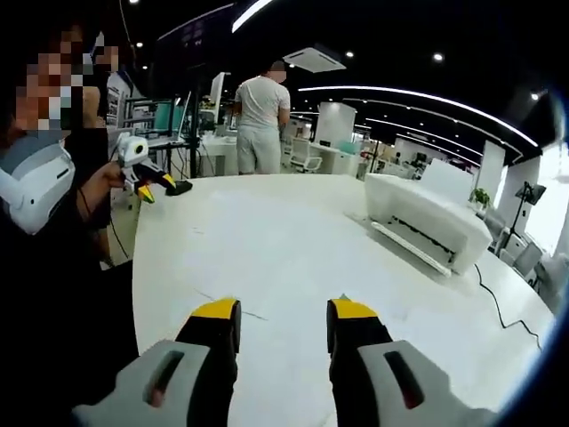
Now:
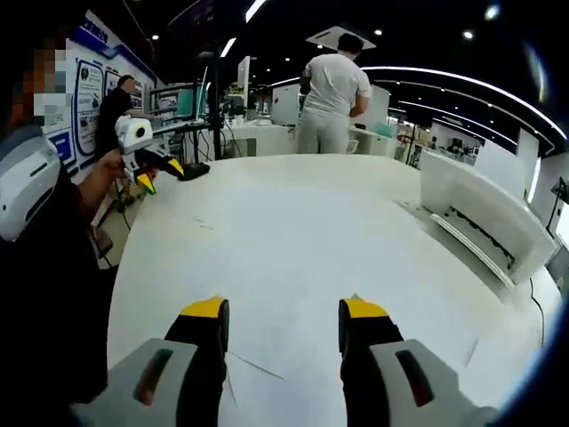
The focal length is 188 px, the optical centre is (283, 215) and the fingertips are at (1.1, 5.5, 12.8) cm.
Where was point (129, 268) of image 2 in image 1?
[142, 269]
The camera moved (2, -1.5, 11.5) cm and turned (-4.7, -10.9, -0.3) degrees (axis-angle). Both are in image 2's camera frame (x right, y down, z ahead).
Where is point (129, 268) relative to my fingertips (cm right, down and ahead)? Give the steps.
In image 1: (142, 269)
Lens distortion: too large to triangulate
Depth by eye ≈ 18.3 cm
Right of the camera ≈ -21.1 cm
Down from the camera ≈ 7.1 cm
Offset = (right, down, depth) - fingertips = (-21.1, 7.1, 18.3) - (1.1, 5.5, 12.8) = (-22.2, 1.6, 5.5) cm
Between the fingers? no
